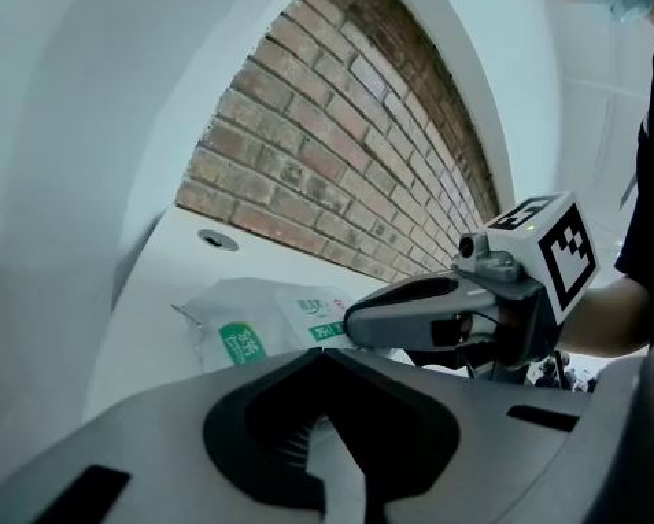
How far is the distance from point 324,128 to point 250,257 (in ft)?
1.010

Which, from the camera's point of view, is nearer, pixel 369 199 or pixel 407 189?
pixel 369 199

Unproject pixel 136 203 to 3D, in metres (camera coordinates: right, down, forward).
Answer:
(-0.195, -0.058, 0.161)

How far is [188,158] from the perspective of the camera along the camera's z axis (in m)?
0.289

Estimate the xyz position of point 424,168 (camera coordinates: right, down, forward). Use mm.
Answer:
(315, -299, 596)

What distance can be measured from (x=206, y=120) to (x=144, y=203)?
19.2 cm

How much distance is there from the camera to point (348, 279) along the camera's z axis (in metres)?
0.539

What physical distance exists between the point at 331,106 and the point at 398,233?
0.447 meters

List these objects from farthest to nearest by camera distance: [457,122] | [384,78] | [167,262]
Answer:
[457,122], [384,78], [167,262]

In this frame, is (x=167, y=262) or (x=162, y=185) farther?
(x=162, y=185)

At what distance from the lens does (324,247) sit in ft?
1.781

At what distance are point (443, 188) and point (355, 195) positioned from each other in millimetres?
422

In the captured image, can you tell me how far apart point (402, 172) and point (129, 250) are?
63.7 cm

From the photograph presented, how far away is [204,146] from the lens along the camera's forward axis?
0.982 ft

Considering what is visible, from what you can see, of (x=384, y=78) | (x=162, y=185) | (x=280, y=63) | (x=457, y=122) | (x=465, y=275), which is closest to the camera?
(x=465, y=275)

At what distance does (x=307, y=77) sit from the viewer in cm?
32.0

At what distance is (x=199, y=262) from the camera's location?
0.224 metres

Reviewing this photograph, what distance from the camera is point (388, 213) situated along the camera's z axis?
606mm

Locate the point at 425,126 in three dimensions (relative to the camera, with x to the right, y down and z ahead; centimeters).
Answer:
(30.0, -40.3, 52.1)

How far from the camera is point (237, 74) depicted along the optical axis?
10.35 inches

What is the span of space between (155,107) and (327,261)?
0.489 meters

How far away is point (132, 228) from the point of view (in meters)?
0.173

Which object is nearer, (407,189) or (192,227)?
(192,227)
